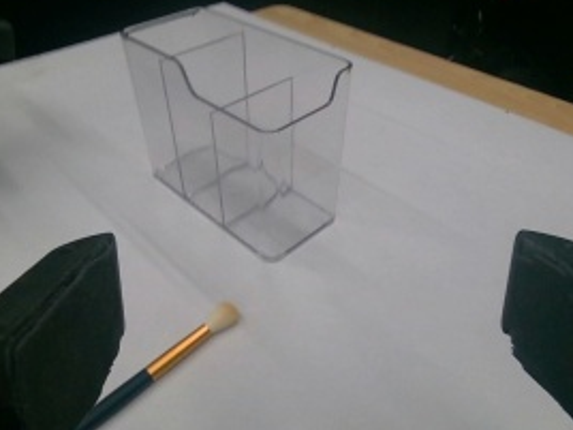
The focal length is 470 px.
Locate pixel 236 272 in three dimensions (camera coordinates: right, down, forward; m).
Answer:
(-0.029, 0.033, 0.267)

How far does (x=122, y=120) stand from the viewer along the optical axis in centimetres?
39.5

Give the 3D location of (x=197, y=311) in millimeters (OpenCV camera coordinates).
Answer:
(-47, 51, 246)

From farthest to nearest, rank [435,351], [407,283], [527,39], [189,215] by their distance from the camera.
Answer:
1. [527,39]
2. [189,215]
3. [407,283]
4. [435,351]

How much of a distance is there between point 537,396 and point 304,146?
6.25 inches

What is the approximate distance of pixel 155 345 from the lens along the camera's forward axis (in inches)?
9.05

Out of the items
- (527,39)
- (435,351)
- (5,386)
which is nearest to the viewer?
(5,386)

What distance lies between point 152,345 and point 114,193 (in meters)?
0.13

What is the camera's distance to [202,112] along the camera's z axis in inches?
9.64

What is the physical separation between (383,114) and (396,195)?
109mm

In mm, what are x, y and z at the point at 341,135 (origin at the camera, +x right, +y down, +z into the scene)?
(30, -43, 256)

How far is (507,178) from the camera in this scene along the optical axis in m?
0.34

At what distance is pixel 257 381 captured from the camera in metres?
0.21

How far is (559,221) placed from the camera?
301 mm

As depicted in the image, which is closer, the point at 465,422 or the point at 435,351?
the point at 465,422

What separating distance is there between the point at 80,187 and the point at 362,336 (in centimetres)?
22.2

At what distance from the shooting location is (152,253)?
279mm

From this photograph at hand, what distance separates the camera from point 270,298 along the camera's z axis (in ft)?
0.83

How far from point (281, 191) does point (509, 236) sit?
0.495 ft

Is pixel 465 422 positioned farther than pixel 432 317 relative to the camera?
No

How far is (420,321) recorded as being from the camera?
24.1 centimetres

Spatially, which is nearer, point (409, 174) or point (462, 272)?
point (462, 272)

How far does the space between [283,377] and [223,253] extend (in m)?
0.09
